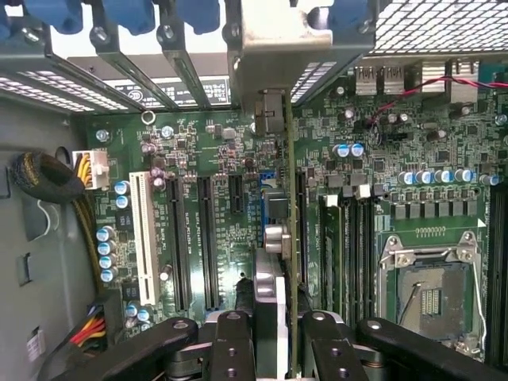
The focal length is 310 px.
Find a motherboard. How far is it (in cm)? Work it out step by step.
Position in the image: (392, 188)
Opposite edges: (94, 196), (490, 221)
Span in pixels = sqrt((490 - 94)^2 + (221 - 196)^2) = 397 px
Real span: about 27.6 cm
Distance from the camera = focal length * real span / span in pixels = 310 * 27.6 / 397 = 21.6 cm
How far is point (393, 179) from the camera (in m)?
0.215
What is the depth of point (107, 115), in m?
0.200
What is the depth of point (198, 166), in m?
0.207
